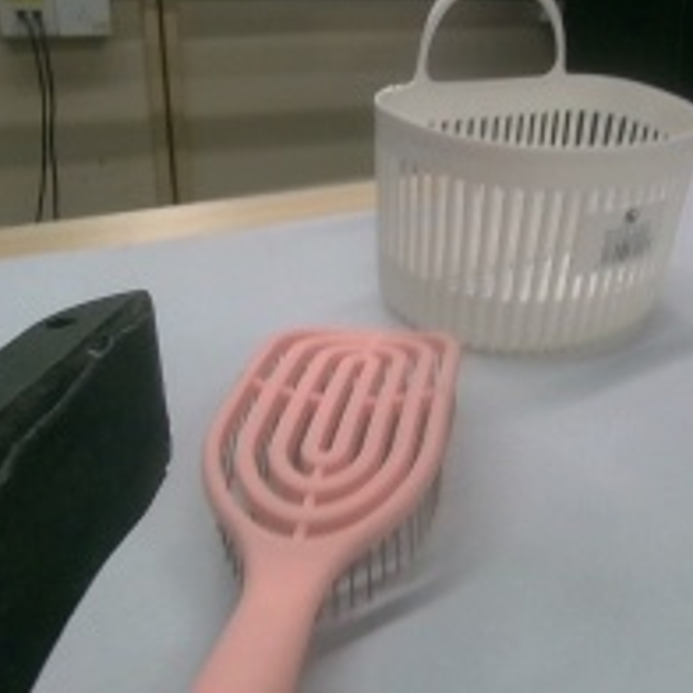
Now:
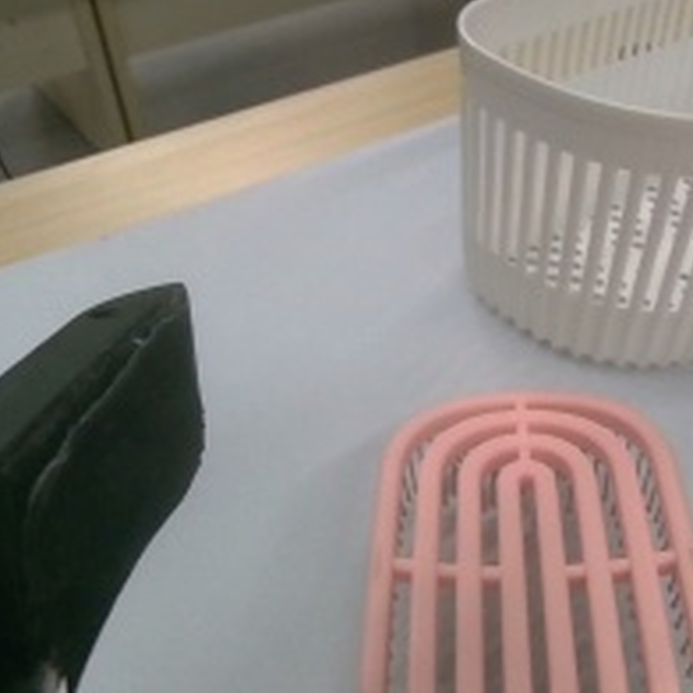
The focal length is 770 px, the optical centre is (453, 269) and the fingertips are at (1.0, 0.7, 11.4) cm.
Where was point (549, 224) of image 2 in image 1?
[431, 233]
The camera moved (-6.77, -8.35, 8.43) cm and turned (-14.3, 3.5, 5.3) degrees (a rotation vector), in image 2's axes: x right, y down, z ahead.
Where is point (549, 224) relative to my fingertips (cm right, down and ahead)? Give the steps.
In image 1: (431, 233)
Lens distortion: small
With the camera's turn undone = (431, 233) rotated by (14.3, -3.5, -5.3) degrees = (369, 38)
Disparity in y = 38 − 224 = -186 px
Pixels from centre = 38 − 269 = -231 px
Depth = (focal length × move down − pixels from centre × move ahead) ÷ disparity = (770 × (-8.35) − (-231) × 8.43) ÷ (-186) = (-6429.5 − (-1947.33)) ÷ (-186) = -4482.17 ÷ (-186) = 24.1 cm
Right of the camera = (x − centre x) × depth ÷ focal length = (549 − 453) × 24.1 ÷ 770 = 3.0 cm
Down from the camera = (y − centre y) × depth ÷ focal length = (224 − 269) × 24.1 ÷ 770 = -1.4 cm
Offset = (right, down, depth) − fingertips = (3.0, -1.4, 24.1) − (1.0, 0.7, 11.4) = (2.0, -2.1, 12.7) cm
Is that point where the fingertips would close? no
